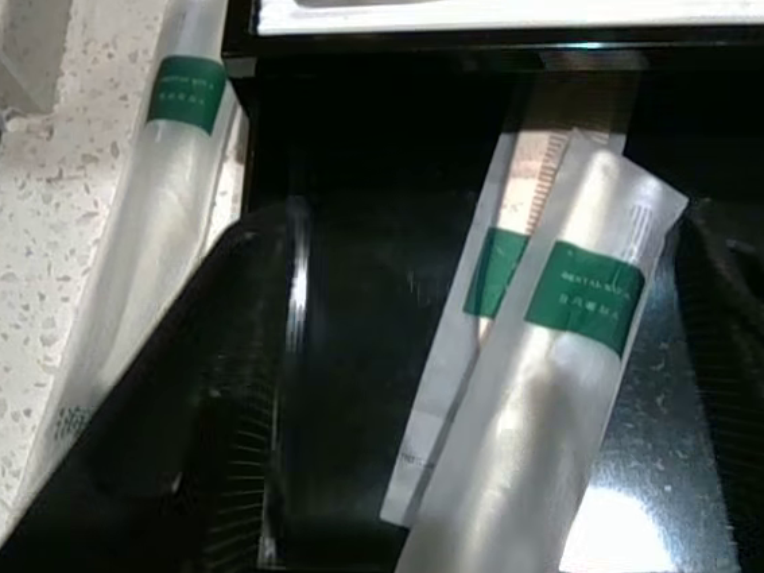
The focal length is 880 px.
(1) What depth does the camera see the green label at [592, 285] at?
Solution: Approximately 23.6 centimeters
(2) open gripper how much for the green label at [592, 285]?
Solution: Approximately 2.7 centimeters
